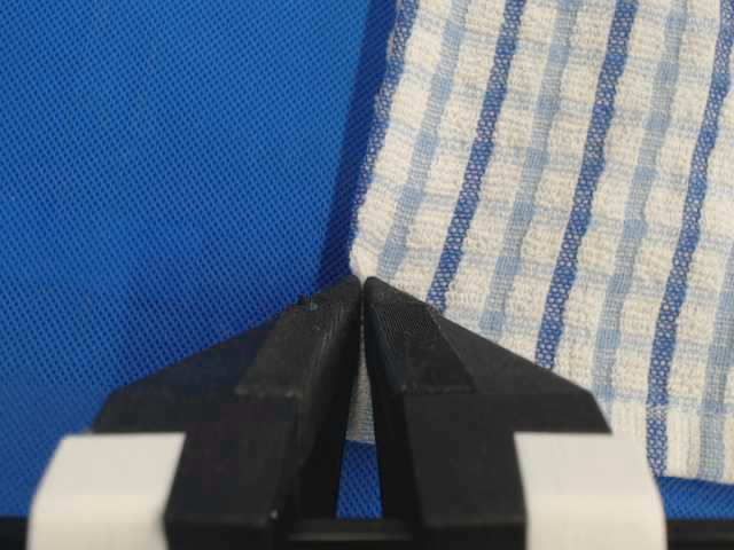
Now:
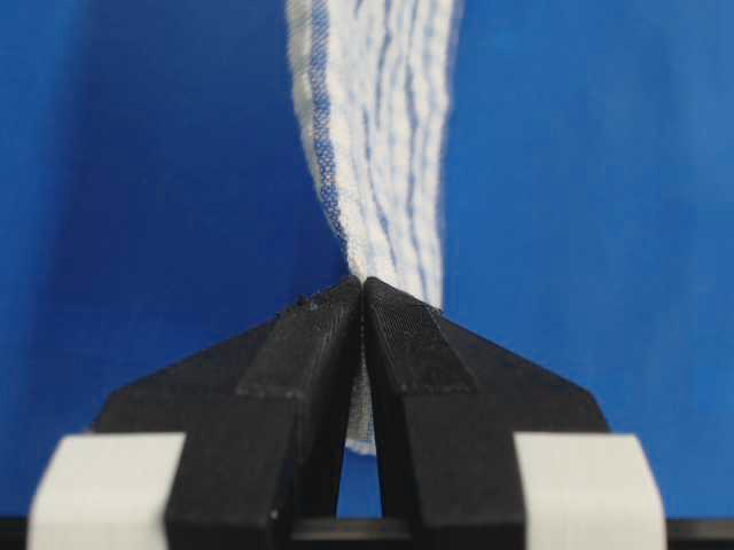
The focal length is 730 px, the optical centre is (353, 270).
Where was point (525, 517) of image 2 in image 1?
on the gripper
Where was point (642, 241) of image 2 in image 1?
out of view
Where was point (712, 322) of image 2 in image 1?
out of view
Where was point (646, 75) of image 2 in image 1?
out of view
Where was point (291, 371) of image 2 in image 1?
on the gripper
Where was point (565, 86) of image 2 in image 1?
out of view
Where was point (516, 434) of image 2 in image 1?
on the gripper
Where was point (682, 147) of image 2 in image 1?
out of view
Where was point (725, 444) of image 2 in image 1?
out of view
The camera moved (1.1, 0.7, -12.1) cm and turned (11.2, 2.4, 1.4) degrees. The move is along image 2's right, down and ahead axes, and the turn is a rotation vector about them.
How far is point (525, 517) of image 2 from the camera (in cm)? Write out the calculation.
Match in image 1: it moves with the camera, so can't triangulate
Depth by eye ≈ 7.2 cm
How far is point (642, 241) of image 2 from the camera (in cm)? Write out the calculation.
Match in image 1: out of view, so can't triangulate
Depth by eye ≈ 32.1 cm
